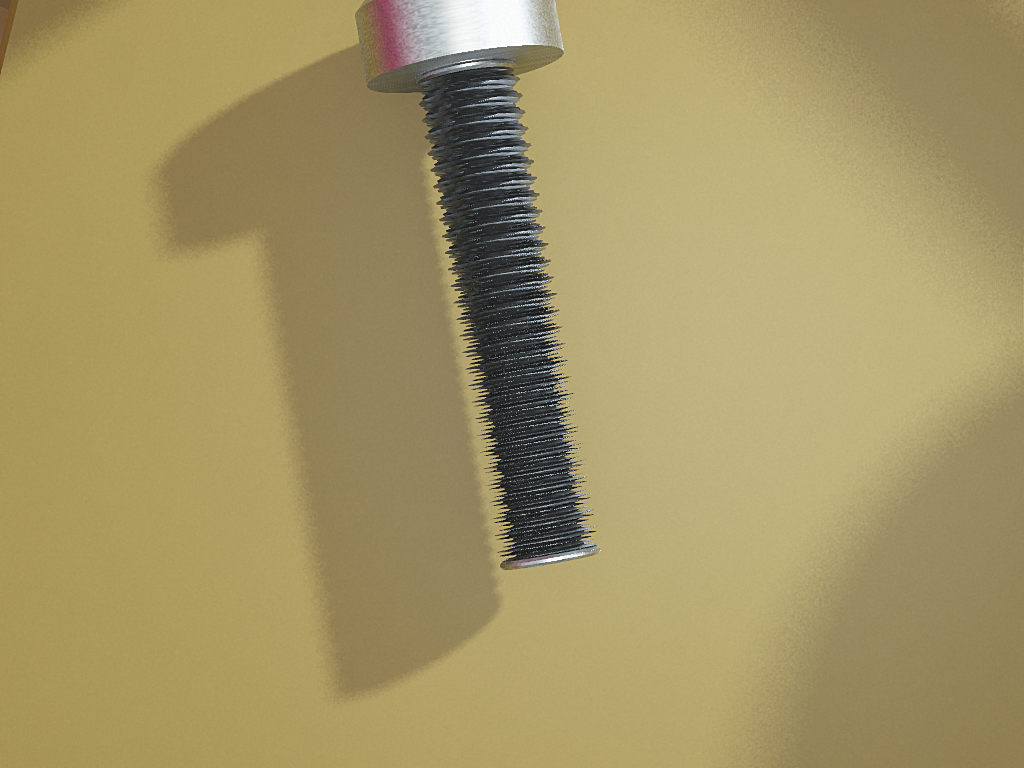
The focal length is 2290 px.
**Length of the straight line joining point (401,119) and the bolt at pixel (493,238), in centimeters?**
4

**Point (365,29) is how far from the camera, in centimeters?**
43

**From this vantage point, how far off is the bolt at pixel (493,238), in centimeters?**
43

**How far is point (519,197) from me, looking through this camera, in centimeters?**
43

**does the camera sit more than 23 centimeters from point (401,119)**
Yep.

**In this picture, how far from the camera is point (29,407), in centimeters?**
45

**Distance of point (878,64) from the lens, in centimeters?**
45

**what is distance of point (162,222) to the camera
Report lengths in centimeters.**
45

